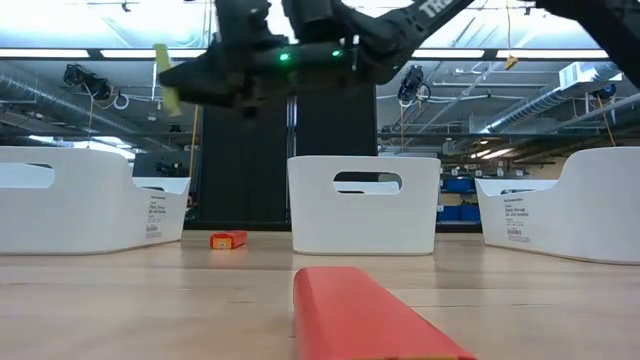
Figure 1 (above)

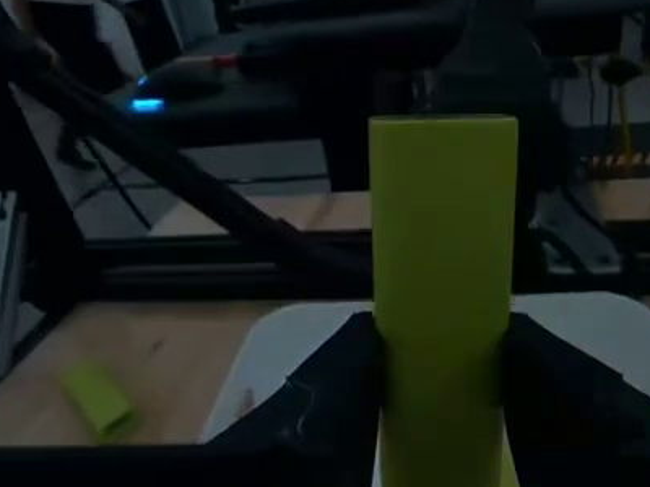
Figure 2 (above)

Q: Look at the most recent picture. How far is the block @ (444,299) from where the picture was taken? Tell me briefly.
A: It's roughly 91 mm from the lens.
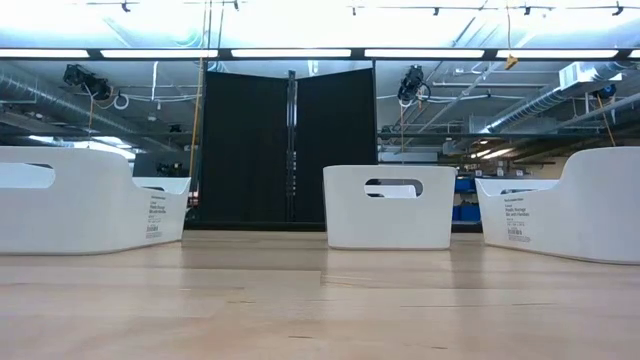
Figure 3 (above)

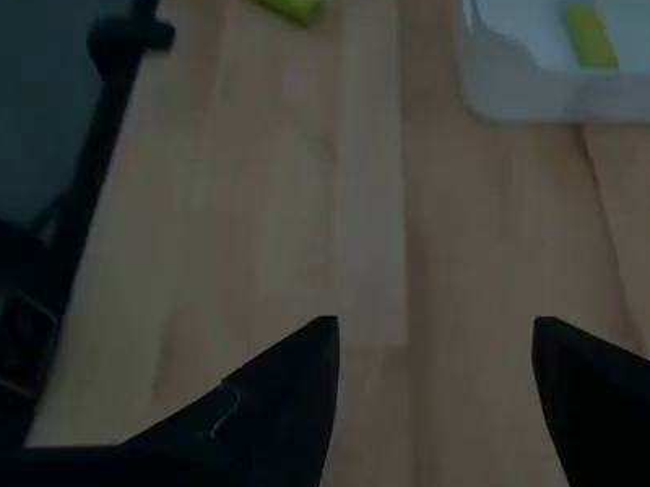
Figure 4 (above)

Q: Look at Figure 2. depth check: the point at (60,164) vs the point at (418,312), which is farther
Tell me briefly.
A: The point at (60,164) is further away.
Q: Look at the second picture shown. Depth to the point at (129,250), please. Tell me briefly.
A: The camera is 506 mm from the point at (129,250).
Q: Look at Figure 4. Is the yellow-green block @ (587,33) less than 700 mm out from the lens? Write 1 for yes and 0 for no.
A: 1
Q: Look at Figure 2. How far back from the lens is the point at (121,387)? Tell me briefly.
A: 381 mm or so.
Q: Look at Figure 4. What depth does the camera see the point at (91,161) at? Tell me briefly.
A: 369 mm, roughly.
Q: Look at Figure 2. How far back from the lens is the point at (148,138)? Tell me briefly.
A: The point at (148,138) sits about 386 mm away.
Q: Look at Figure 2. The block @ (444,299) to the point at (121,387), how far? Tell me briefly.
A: Estimated: 343 mm.
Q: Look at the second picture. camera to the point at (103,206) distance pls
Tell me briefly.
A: The point at (103,206) sits about 497 mm away.
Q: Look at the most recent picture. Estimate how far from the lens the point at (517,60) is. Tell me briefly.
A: Roughly 325 mm from the viewpoint.
